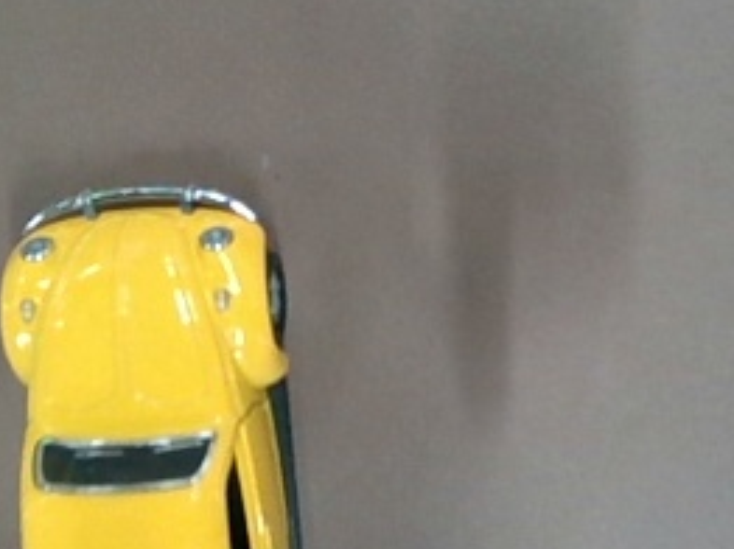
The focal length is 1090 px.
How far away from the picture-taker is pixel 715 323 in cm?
18.3

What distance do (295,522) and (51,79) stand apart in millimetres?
88

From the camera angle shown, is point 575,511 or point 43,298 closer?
point 43,298

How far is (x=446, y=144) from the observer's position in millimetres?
180

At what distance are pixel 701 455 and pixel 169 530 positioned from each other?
0.299 ft

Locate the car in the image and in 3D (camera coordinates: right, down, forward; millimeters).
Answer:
(147, 491), at (-33, 32, 162)

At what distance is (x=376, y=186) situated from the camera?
0.598 feet

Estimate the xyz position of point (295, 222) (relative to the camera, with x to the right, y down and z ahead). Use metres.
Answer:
(-0.012, -0.009, 0.185)

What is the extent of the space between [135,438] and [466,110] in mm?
74

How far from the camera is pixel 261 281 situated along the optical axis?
16.9 centimetres

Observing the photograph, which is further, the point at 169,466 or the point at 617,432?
the point at 617,432

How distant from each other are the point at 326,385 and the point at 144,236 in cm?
4.4

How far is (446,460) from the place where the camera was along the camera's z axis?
19.1 centimetres

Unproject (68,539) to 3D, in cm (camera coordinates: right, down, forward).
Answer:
(-4.5, 4.0, 16.4)

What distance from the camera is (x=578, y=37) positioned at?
0.576 ft

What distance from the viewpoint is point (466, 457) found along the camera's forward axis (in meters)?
0.191

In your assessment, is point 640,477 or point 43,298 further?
point 640,477

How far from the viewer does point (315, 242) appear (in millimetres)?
185
